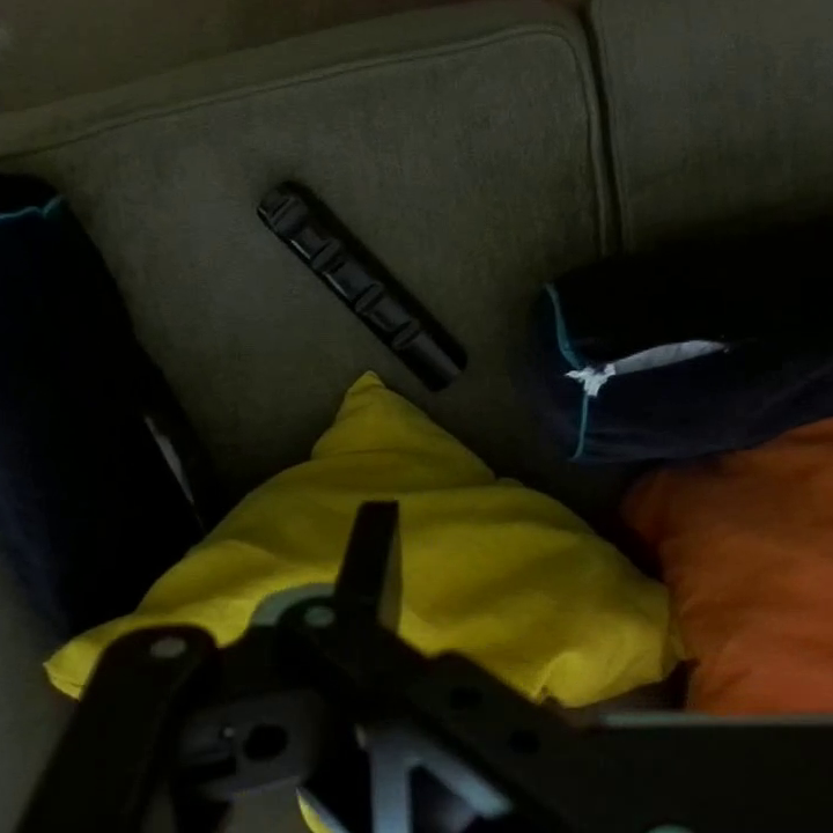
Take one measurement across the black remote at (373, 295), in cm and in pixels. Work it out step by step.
Physical size ≈ 22.0 cm
Edges: (270, 191), (455, 377)
Size in the image = √((455 − 270)² + (377 − 191)²) = 262 px
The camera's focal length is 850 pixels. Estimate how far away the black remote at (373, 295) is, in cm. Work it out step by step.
Distance = focal length × physical size / size in the image = 850 × 22.0 / 262 = 71.4 cm
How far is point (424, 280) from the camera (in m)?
0.75
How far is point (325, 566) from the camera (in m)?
0.61
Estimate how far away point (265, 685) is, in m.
0.11
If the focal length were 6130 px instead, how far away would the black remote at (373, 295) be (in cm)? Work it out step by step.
Distance = focal length × physical size / size in the image = 6130 × 22.0 / 262 = 514.7 cm
